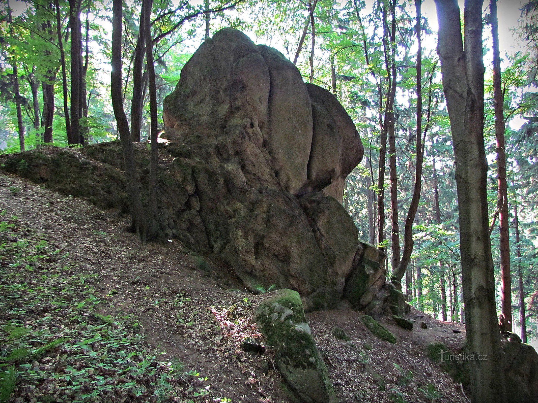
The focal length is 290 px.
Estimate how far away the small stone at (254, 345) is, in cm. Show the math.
Endpoints: (240, 345), (265, 350)
Actual size ≈ 40.8 cm
Size in the image = √((265 − 240)² + (350 − 345)²) = 25 px
Distance = focal length × actual size / size in the image = 290 × 40.8 / 25 = 473.3 cm
